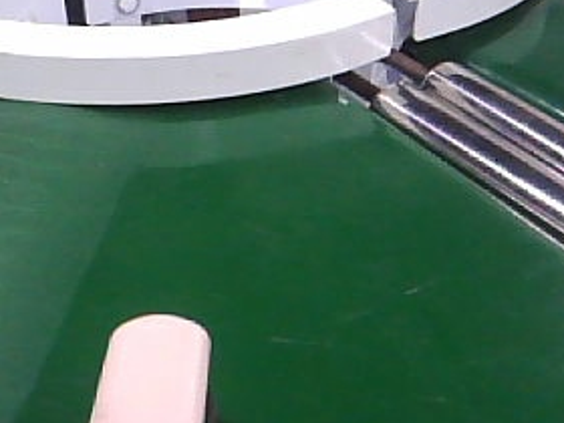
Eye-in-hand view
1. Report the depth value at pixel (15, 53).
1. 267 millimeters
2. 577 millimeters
2.
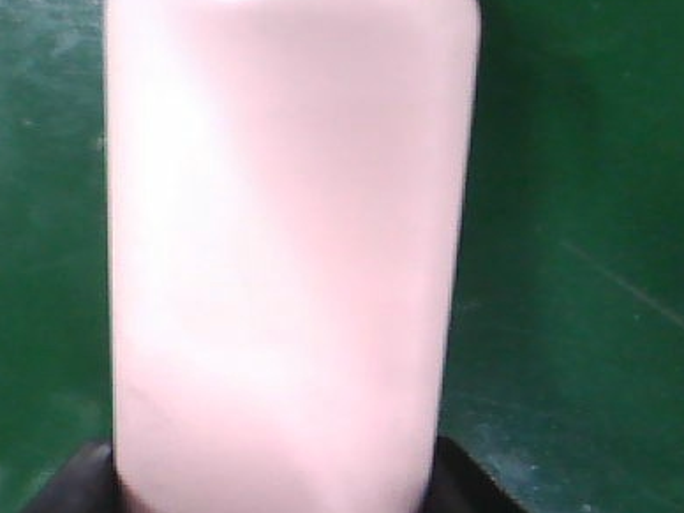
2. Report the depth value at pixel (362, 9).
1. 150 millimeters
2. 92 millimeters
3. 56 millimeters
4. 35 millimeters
2.
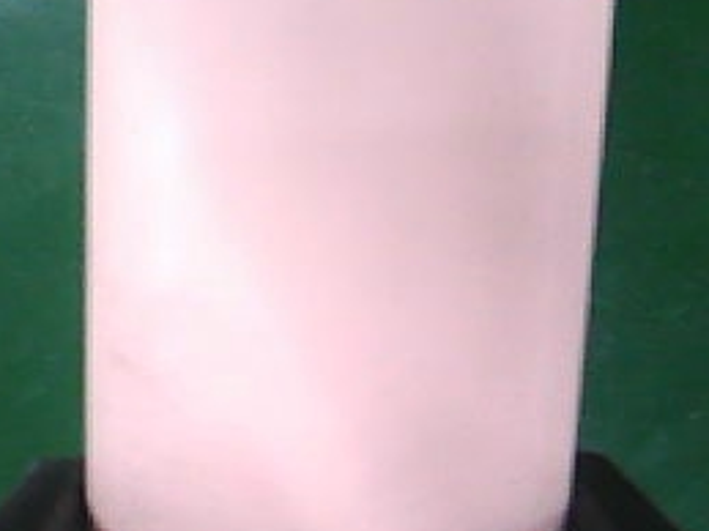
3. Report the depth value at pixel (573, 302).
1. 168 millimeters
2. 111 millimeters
2.
